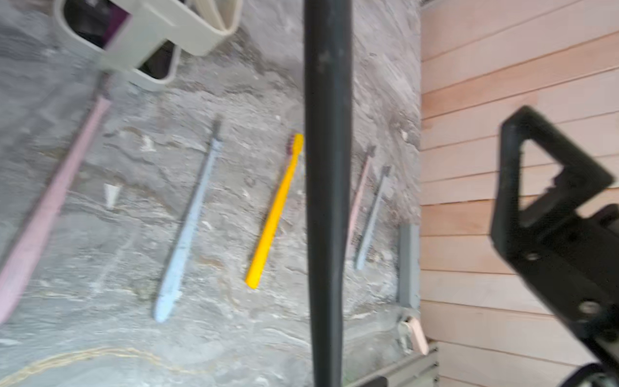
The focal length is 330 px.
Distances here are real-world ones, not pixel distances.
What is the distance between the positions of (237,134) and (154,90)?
0.084m

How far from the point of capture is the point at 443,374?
651 mm

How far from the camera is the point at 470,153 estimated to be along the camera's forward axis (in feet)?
2.192

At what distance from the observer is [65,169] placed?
0.805 feet

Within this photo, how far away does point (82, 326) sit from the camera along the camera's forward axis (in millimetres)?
241

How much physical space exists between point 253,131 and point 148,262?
16.5 cm

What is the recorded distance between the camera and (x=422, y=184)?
28.74 inches

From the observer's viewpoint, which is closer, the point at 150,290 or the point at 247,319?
the point at 150,290

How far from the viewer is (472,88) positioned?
682 millimetres

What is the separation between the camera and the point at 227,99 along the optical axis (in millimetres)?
350

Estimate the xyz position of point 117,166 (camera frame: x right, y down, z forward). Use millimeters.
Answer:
(-151, -18, 271)

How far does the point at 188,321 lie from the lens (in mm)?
294

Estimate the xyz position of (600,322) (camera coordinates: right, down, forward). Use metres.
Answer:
(0.136, 0.056, 0.140)

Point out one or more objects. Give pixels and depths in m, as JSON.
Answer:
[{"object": "holder", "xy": [217, 35], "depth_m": 0.219}]

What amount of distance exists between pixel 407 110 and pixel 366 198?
215mm

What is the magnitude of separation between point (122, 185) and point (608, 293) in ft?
1.059

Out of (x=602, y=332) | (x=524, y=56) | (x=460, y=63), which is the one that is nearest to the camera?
(x=602, y=332)

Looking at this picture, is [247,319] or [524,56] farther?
[524,56]
